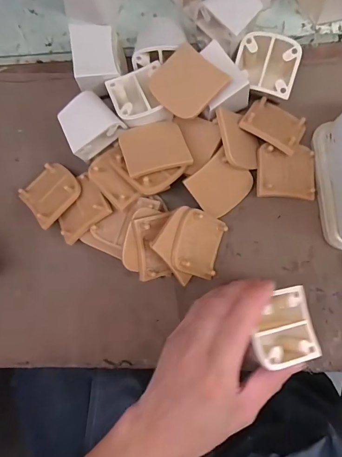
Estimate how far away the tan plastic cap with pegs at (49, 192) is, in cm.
31.1
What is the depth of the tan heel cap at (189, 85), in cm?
28.5
